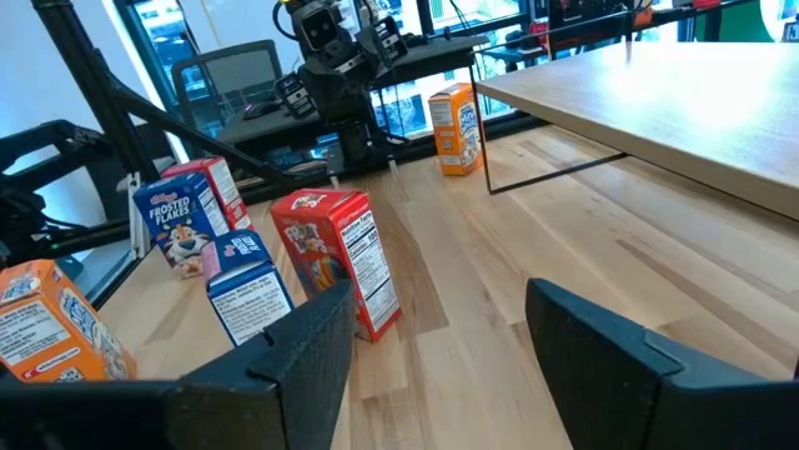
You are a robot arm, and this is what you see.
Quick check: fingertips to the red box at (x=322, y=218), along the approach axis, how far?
17.7 cm
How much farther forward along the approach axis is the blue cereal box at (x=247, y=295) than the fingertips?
11.0 cm
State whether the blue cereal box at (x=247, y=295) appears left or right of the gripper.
Left
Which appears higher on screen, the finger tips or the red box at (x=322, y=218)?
The red box at (x=322, y=218)
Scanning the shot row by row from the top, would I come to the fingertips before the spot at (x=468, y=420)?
Yes
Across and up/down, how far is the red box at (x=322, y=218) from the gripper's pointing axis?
Left 7.1 cm / down 4.1 cm
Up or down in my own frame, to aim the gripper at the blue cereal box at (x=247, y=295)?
Down
